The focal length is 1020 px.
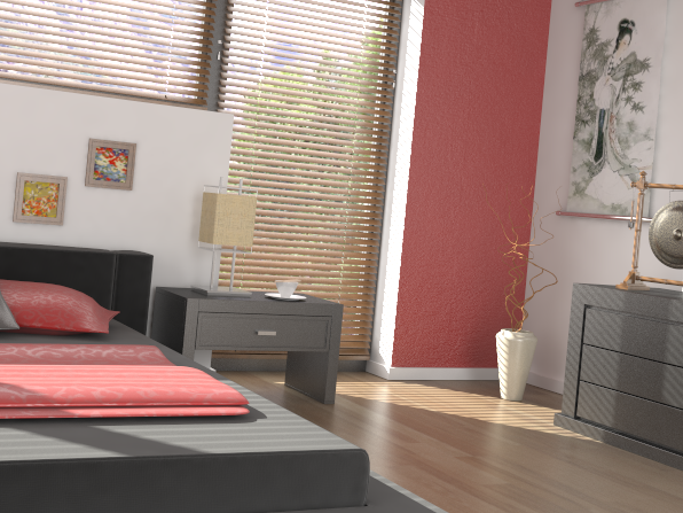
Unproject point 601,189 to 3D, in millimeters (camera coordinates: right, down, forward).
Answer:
(1271, -327, 4975)

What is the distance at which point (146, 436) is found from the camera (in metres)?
2.20

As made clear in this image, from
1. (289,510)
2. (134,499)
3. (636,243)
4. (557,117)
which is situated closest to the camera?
(134,499)

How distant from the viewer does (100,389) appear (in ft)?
7.86

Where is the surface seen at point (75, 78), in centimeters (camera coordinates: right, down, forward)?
(-117, -78, 441)

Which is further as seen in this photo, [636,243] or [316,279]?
[316,279]

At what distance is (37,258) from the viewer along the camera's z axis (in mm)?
3963

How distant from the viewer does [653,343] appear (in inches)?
154

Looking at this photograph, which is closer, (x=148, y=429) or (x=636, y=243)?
(x=148, y=429)

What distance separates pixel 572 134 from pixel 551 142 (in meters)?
0.16

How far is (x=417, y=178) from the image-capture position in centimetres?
510

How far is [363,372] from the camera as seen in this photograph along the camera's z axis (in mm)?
5263

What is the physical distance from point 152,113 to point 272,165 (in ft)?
2.69

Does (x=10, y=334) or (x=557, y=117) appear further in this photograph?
(x=557, y=117)

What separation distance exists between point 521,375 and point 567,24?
6.11ft

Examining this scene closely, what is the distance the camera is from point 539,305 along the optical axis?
537 centimetres

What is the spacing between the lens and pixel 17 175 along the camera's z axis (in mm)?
4069

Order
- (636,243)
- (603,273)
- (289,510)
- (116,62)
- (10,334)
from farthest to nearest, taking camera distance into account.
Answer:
1. (603,273)
2. (116,62)
3. (636,243)
4. (10,334)
5. (289,510)

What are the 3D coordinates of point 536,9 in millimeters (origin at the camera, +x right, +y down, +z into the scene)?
(1042, -1313, 5357)

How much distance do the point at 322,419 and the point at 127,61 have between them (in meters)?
1.82

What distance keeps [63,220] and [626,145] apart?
8.59 ft

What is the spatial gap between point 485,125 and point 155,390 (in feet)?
10.5

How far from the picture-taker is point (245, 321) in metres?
4.13
